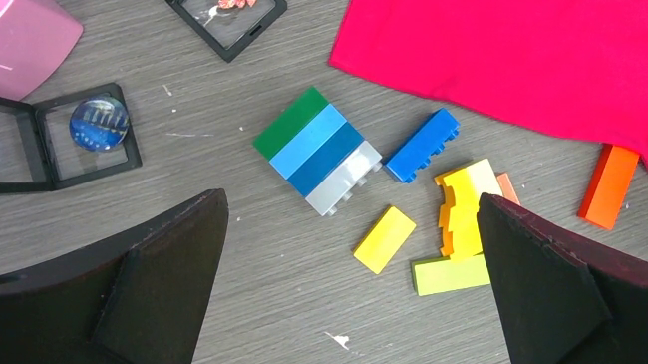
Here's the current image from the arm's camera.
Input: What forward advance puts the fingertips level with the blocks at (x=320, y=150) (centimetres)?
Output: Still 12.3 cm.
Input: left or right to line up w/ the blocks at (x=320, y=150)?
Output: Pretty sure it's left.
